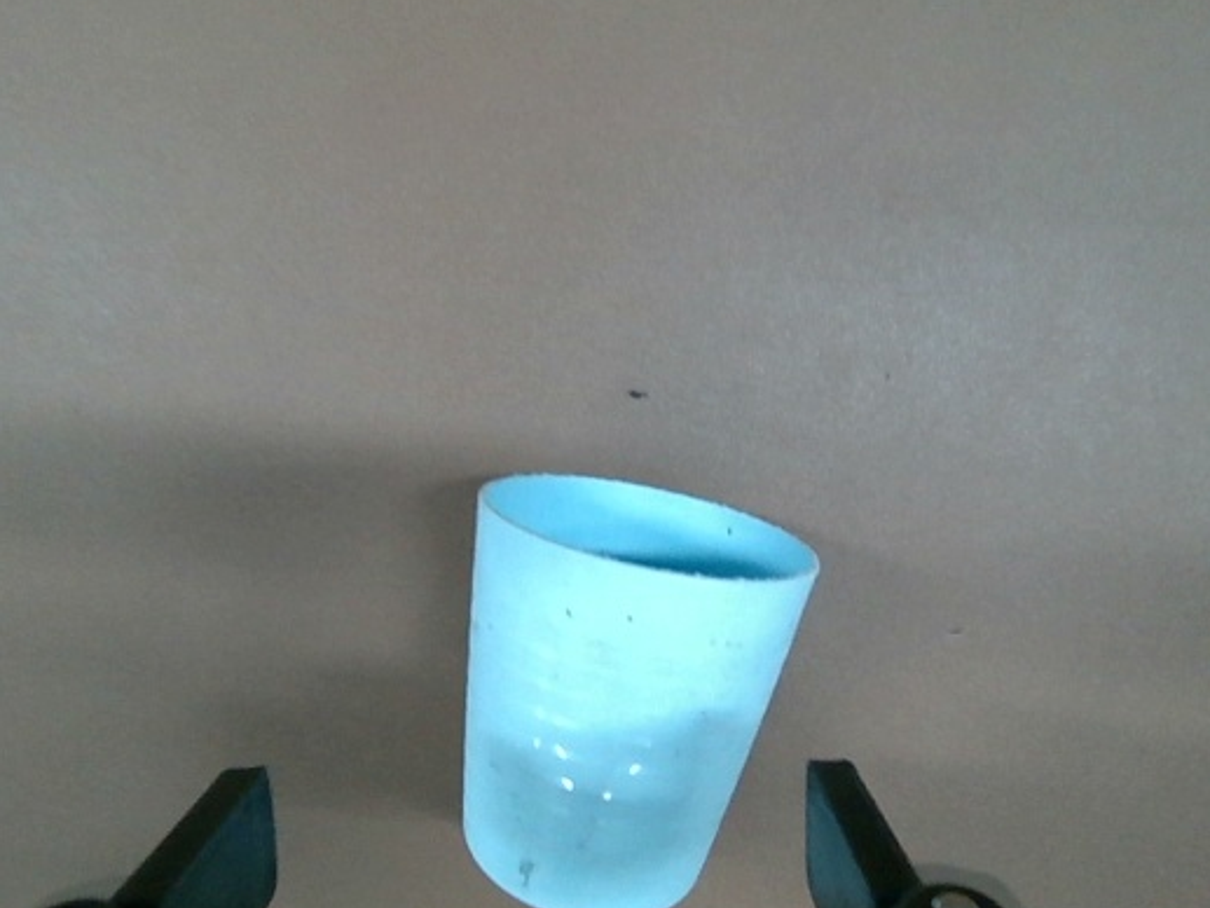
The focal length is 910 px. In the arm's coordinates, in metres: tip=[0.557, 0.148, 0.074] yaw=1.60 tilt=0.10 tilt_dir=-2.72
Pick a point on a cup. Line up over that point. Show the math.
Cup: at (630, 696)
Spot straight below the gripper: (546, 758)
Error right in the picture ≈ 0.016 m
Error up in the picture ≈ 0.014 m
Picture right, in the arm's axes = (cos(yaw), sin(yaw)) = (cos(1.60), sin(1.60)) = (-0.029, 1.000)
Picture up, in the arm's axes = (-sin(yaw), cos(yaw)) = (-1.000, -0.029)
Move = error right * picture right + error up * picture up = 0.016 * (-0.029, 1.000) + 0.014 * (-1.000, -0.029) = (-0.014, 0.016) m
New position = tip + move = (0.557, 0.148) + (-0.014, 0.016) = (0.543, 0.164) m
Length of the move = sqrt((-0.014)^2 + 0.016^2) = 0.021 m
Lined up to begin with (within 0.02 m)? 0.021 >= 0.02, so no
